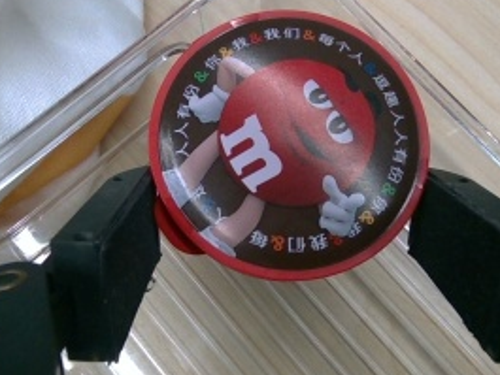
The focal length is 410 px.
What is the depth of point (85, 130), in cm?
14.8
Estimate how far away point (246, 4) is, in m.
0.191
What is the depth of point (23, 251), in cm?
16.1
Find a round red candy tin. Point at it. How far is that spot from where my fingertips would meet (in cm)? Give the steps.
Where the fingertips would meet: at (282, 191), depth ≈ 11.2 cm
Round red candy tin: at (287, 146), depth ≈ 8.1 cm
Forward = object depth − fingertip depth = 8.1 − 11.2 = -3.1 cm
Right of the fingertips ≈ -0.1 cm
Down from the fingertips ≈ -1.1 cm
Total distance = √(forward² + right² + down²) = √((-3.1)² + (-0.1)² + (-1.1)²) = 3.3 cm
